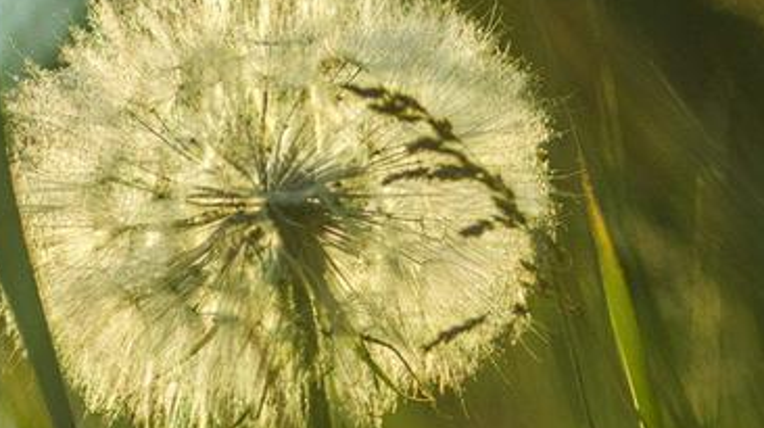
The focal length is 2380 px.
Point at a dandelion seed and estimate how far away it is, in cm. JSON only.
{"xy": [280, 195], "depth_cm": 32.0}
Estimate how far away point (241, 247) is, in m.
0.318
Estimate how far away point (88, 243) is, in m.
0.318
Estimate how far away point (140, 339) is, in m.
0.310
